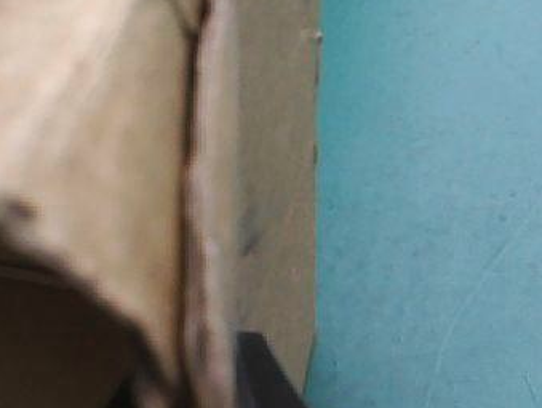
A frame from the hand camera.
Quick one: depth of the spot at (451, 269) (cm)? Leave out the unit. 25.1
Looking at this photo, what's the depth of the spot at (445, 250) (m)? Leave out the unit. 0.255
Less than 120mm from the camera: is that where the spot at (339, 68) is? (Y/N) N
